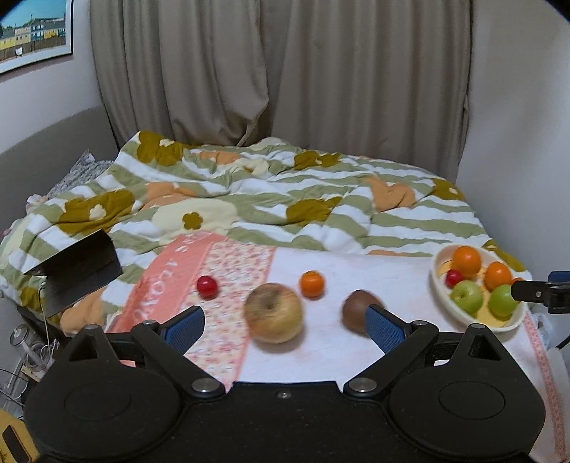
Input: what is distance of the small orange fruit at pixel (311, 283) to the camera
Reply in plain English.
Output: It's 14.2 inches away.
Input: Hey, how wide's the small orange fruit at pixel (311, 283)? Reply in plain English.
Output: Around 1.4 inches across.
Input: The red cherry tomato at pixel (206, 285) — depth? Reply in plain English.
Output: It's 14.2 inches away.
